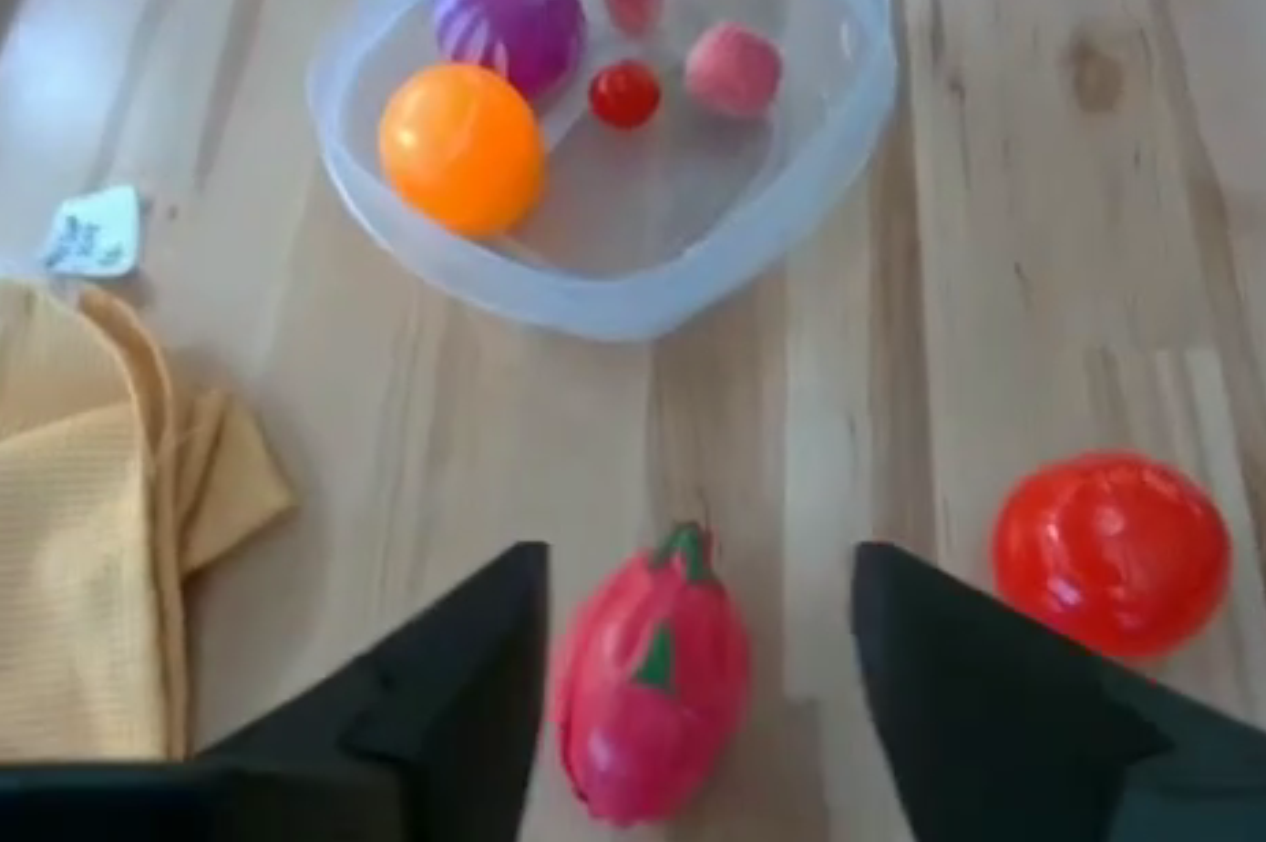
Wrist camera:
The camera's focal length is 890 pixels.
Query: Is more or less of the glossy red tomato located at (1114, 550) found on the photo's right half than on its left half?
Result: More.
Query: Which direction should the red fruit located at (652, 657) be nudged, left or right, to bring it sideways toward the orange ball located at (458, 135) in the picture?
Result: Left.
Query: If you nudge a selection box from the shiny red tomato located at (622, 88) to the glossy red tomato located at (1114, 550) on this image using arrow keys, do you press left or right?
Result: Right.
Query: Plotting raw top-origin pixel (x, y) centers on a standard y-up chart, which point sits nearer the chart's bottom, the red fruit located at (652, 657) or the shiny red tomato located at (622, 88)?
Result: The shiny red tomato.
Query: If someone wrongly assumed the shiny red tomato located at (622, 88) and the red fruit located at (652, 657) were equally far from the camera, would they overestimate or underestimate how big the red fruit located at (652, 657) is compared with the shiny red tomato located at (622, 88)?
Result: Overestimate.
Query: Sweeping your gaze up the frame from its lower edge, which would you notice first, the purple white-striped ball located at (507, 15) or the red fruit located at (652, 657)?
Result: The red fruit.
